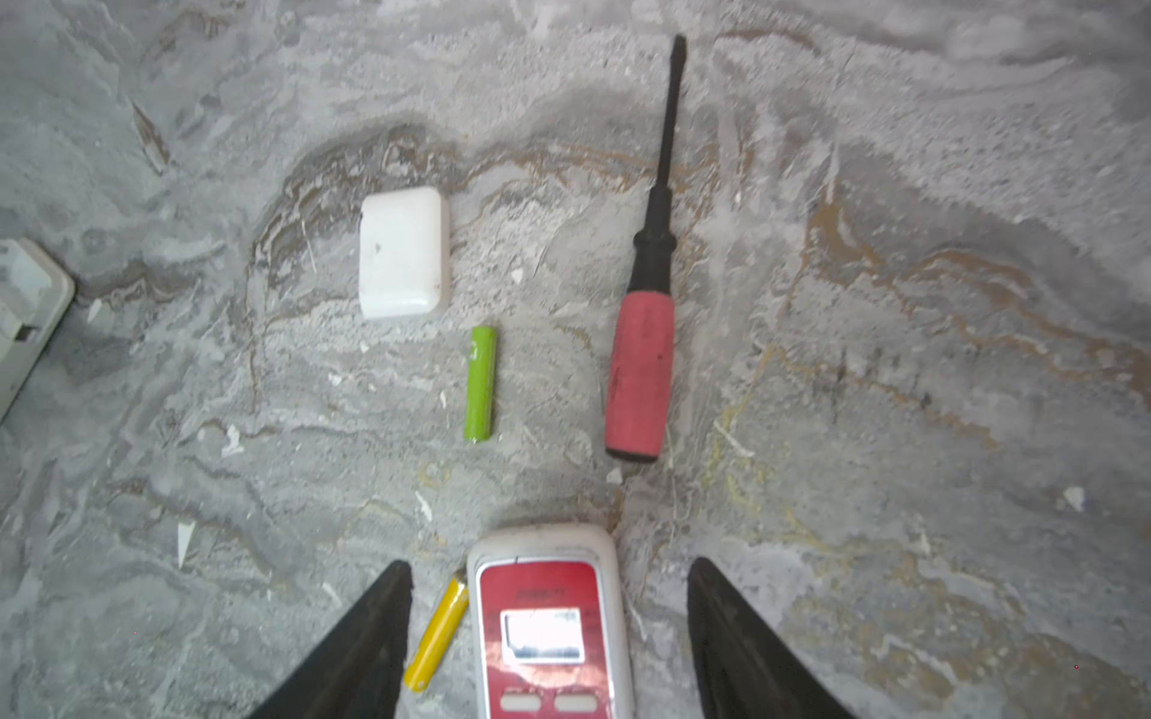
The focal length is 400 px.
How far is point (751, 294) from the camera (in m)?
0.153
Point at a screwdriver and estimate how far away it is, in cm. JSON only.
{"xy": [645, 328], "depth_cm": 13.9}
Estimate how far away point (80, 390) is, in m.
0.215
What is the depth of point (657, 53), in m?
0.171
